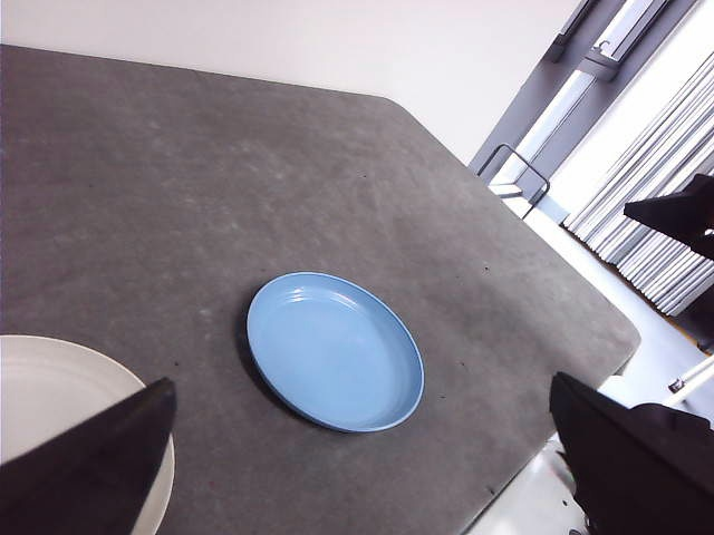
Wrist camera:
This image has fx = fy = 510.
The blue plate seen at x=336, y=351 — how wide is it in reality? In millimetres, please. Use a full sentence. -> Measured across, the blue plate seen at x=336, y=351 comes to 199 millimeters.
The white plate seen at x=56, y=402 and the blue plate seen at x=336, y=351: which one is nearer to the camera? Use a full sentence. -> When the white plate seen at x=56, y=402 and the blue plate seen at x=336, y=351 are compared by distance to the camera, the closer is the white plate.
